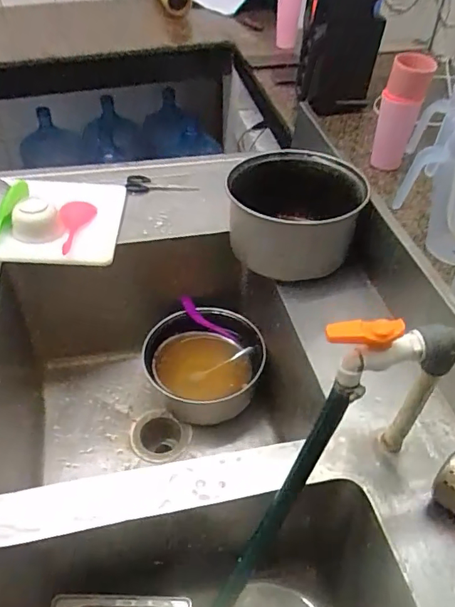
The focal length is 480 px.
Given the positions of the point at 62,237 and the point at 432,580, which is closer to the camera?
the point at 432,580

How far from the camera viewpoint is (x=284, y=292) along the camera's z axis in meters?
0.812

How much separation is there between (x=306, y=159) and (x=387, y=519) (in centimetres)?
61.7

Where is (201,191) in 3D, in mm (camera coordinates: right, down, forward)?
(-56, -238, 1052)

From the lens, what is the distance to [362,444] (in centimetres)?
61.0

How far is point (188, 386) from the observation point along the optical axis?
3.288 feet

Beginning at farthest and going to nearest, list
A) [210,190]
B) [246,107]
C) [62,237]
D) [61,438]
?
[246,107], [210,190], [61,438], [62,237]

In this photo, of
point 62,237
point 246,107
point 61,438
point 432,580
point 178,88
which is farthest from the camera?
point 178,88

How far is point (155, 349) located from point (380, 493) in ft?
1.817

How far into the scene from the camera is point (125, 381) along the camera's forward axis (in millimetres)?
1054

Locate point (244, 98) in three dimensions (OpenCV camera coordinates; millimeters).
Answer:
(57, -708, 1723)

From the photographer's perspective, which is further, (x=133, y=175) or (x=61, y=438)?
(x=133, y=175)

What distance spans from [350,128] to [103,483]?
111.8cm

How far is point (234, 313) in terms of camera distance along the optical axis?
1.009 metres

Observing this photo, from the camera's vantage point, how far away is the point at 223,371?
1033 mm

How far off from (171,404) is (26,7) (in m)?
1.879

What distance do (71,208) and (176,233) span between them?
216mm

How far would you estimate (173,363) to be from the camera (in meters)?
0.995

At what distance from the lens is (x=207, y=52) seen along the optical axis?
164.8cm

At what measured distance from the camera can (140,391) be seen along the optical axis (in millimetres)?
1037

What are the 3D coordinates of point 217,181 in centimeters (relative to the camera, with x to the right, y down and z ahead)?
(-2.3, -26.7, 108.6)

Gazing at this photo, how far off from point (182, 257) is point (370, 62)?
0.794 metres

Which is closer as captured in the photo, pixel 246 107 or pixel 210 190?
pixel 210 190
